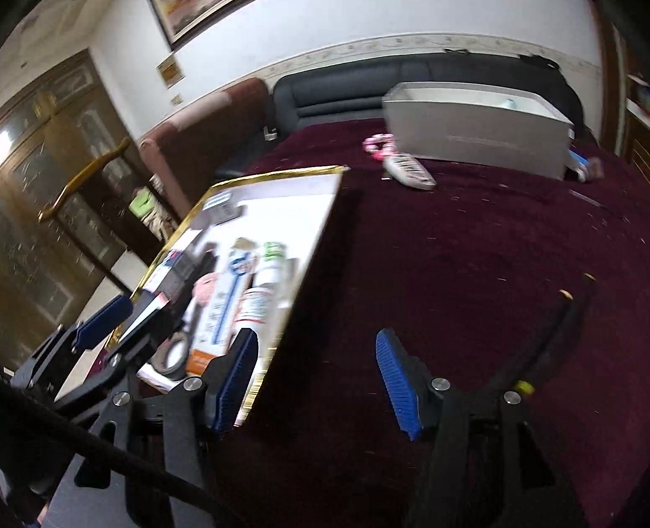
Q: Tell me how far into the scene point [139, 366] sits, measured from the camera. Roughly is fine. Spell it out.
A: four inches
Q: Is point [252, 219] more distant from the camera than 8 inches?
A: yes
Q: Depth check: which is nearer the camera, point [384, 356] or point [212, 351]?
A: point [384, 356]
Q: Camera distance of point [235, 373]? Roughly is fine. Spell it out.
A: three inches
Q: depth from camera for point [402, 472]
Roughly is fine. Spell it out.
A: five inches
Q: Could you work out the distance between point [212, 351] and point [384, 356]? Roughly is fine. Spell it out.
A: six inches
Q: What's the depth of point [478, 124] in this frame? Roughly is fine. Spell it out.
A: ten inches
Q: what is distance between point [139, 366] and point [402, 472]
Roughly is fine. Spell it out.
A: seven inches
